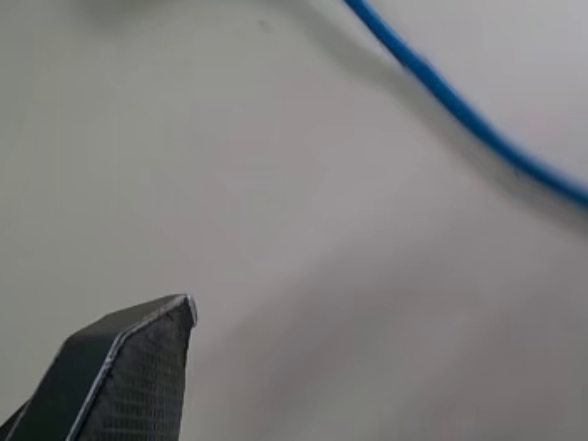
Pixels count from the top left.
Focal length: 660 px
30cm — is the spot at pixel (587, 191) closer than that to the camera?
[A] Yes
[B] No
A
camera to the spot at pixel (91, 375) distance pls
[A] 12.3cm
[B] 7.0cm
B
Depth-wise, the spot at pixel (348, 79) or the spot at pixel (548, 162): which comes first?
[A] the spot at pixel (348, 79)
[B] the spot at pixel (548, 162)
B
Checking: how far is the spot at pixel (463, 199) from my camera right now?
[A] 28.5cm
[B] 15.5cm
B
